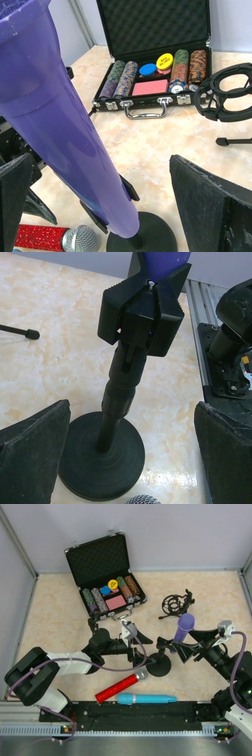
Is the purple microphone located at (x=57, y=115) on the left or right of the gripper as seen in the photo?
Left

Can you tell how far the purple microphone located at (x=57, y=115) is from the camera?
Approx. 103 millimetres

